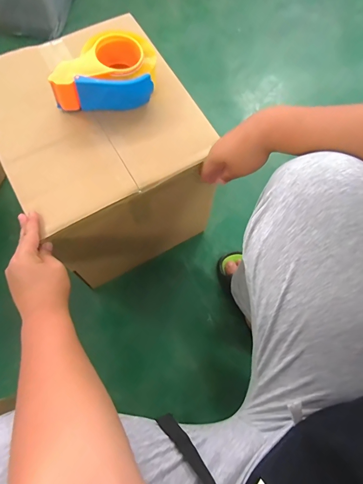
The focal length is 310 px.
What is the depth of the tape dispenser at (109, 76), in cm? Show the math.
Edges: (48, 78), (153, 78)
True size ≈ 17.2 cm
Apparent size = 153 - 48 = 105 px
Depth = focal length × true size / apparent size = 310 × 17.2 / 105 = 50.8 cm
